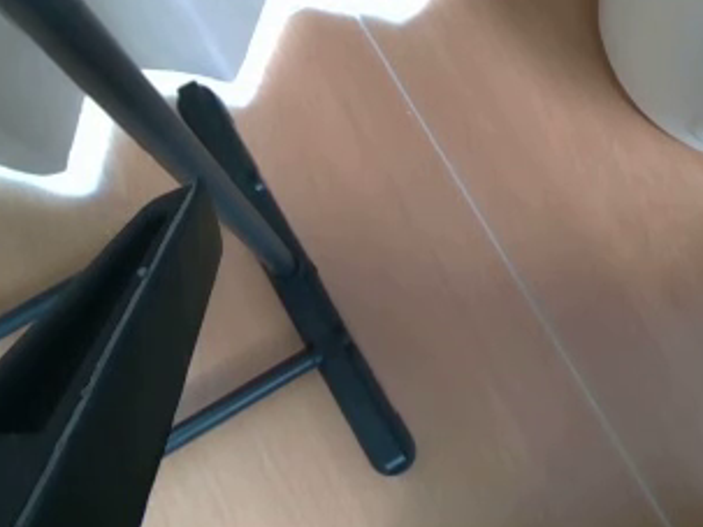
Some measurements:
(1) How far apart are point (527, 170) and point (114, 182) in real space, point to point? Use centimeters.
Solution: 40.1 cm
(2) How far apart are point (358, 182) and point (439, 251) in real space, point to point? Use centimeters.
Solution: 10.5 cm
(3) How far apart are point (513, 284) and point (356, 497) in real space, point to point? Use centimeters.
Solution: 23.8 cm
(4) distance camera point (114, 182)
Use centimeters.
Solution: 77.4 cm
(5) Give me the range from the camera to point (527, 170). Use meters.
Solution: 0.733 m
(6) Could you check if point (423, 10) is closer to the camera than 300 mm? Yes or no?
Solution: No
